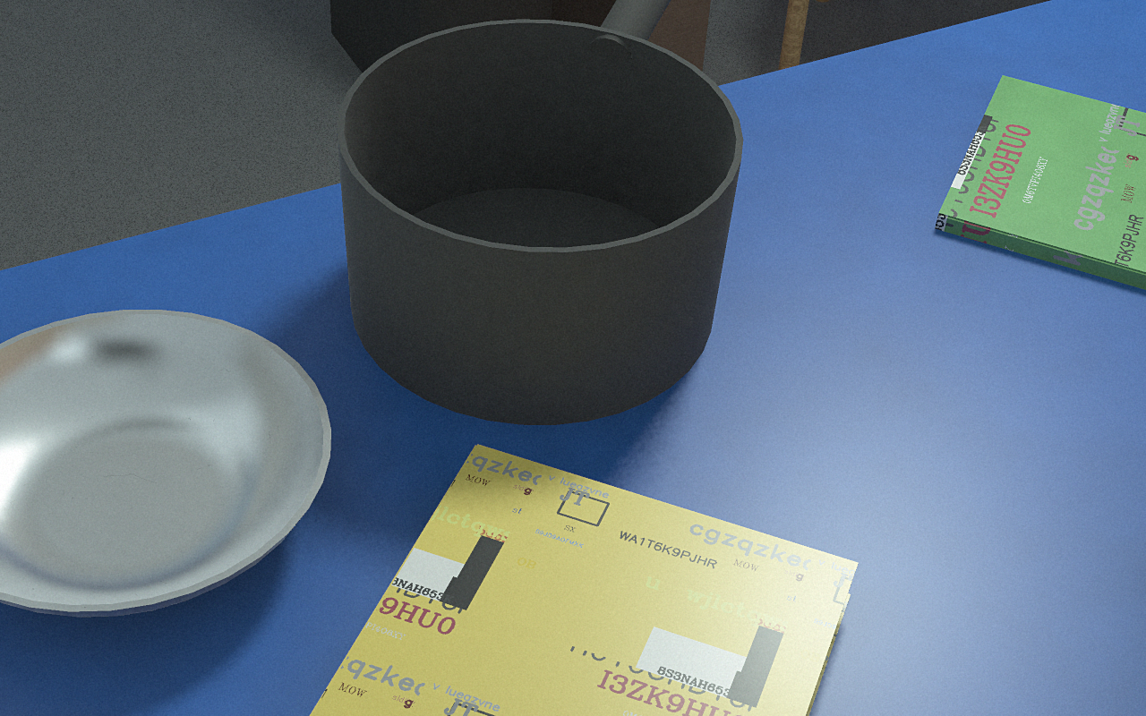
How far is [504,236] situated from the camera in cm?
81.4

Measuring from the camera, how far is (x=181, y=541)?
2.176 ft

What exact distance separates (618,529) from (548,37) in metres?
0.251

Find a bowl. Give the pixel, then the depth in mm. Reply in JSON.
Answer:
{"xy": [148, 459], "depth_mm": 694}

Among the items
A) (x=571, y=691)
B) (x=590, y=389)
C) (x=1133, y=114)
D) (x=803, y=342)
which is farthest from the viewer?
(x=1133, y=114)

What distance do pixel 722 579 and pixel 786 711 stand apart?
0.062m

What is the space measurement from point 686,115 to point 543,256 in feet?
0.487

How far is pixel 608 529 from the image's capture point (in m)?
0.658

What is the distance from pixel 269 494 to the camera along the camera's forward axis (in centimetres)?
67.5

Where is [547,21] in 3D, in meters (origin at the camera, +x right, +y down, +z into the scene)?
(-0.012, -0.153, 0.785)

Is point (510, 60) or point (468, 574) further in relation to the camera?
point (510, 60)

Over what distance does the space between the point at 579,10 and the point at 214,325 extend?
65.71 inches

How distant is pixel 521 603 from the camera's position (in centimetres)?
62.9

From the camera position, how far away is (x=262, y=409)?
0.702 meters

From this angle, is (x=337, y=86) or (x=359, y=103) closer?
(x=359, y=103)

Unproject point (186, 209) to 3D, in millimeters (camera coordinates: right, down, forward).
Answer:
(-517, -198, 2312)

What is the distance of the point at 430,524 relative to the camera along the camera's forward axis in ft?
2.150

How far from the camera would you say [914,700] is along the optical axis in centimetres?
63.0
